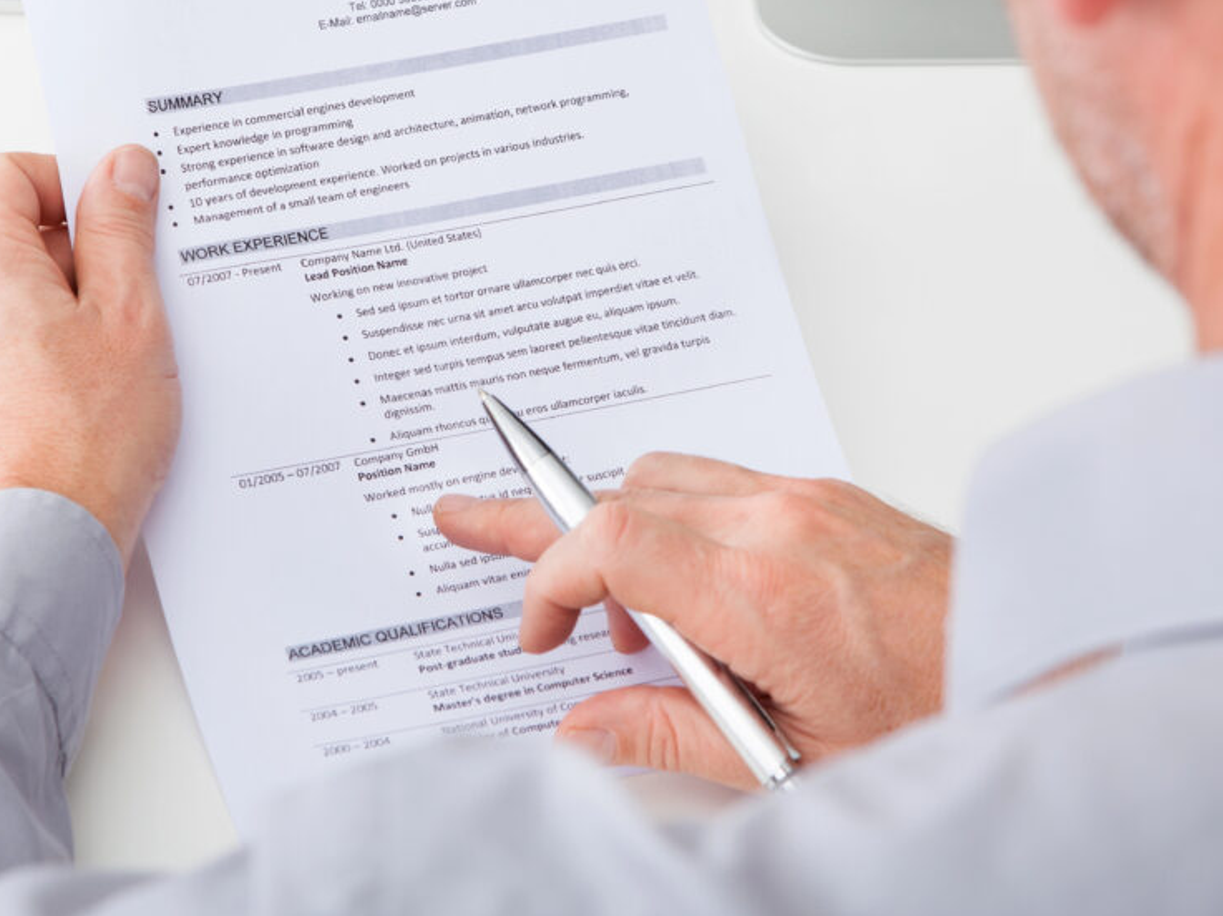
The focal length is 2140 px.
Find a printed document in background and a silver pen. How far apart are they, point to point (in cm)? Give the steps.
Printed document in background: at (412, 264), depth ≈ 67.3 cm
Silver pen: at (659, 633), depth ≈ 60.7 cm
Gap in the image plane ≈ 13.1 cm
Depth gap = 67.3 - 60.7 = 6.6 cm
Straight-line distance = sqrt(gap in the image plane^2 + depth gap^2) = sqrt(13.1^2 + 6.6^2) = 14.7 cm
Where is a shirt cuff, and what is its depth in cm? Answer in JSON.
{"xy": [25, 589], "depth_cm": 60.1}
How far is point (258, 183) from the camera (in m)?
0.68
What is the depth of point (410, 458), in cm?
65.3
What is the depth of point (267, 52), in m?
0.69
